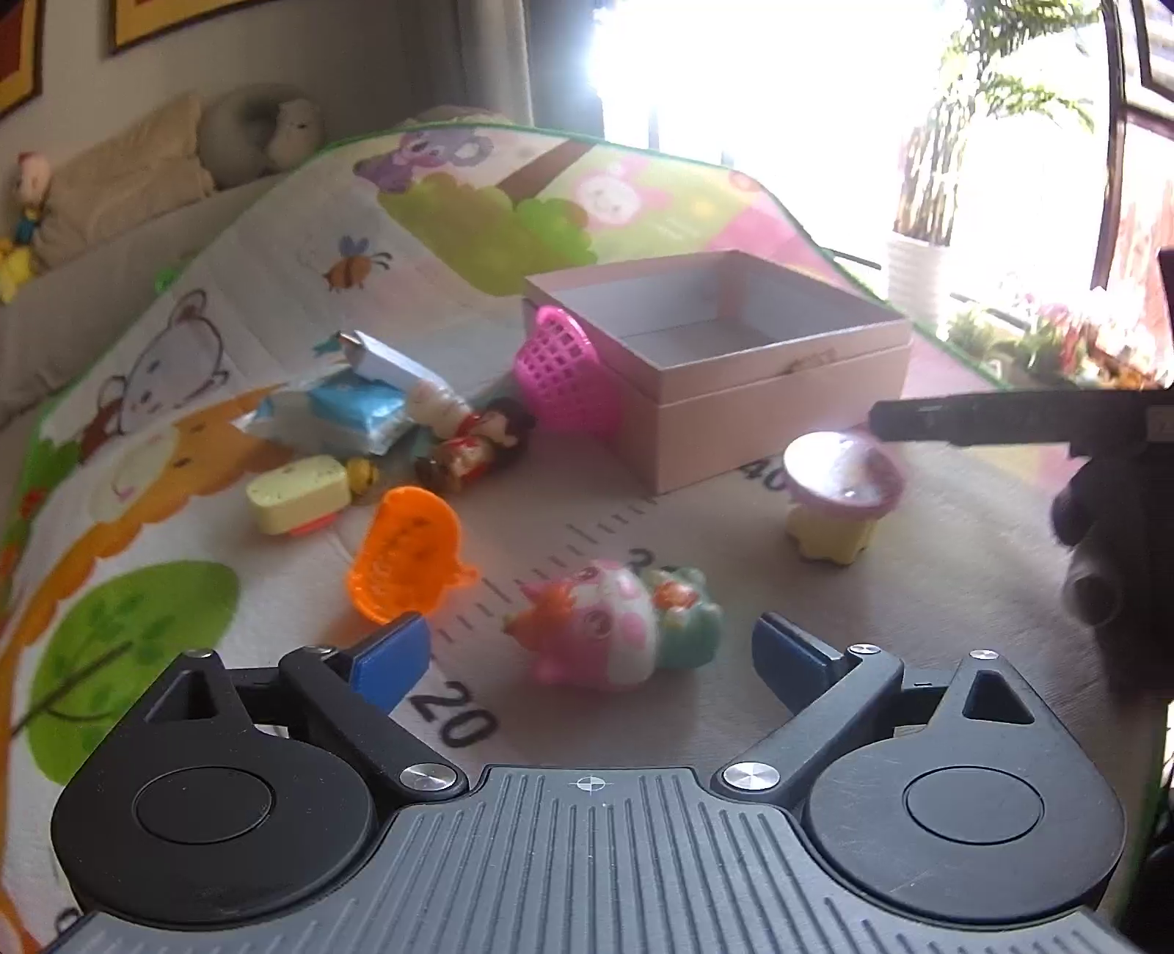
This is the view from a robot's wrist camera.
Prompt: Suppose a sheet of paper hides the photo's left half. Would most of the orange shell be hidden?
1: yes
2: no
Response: 1

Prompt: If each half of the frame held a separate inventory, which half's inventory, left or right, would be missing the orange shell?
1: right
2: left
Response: 1

